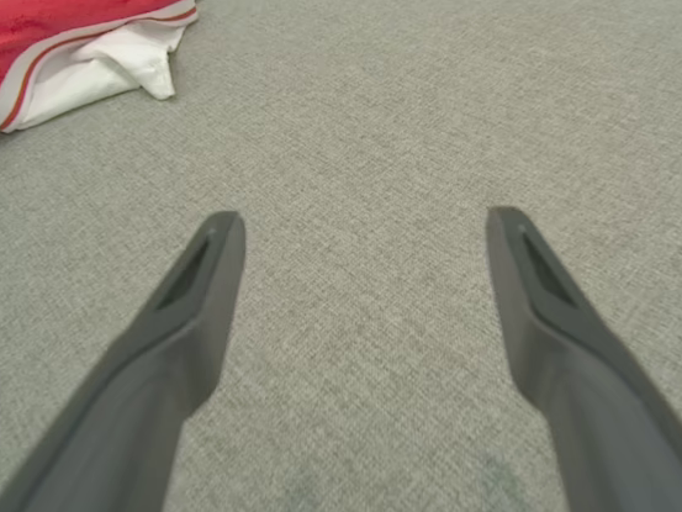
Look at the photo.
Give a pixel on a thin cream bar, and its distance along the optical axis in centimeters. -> Not found.
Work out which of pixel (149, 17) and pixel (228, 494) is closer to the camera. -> pixel (228, 494)
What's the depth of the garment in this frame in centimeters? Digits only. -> 30.2
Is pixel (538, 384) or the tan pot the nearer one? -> Not found.
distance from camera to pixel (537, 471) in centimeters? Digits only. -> 15.3
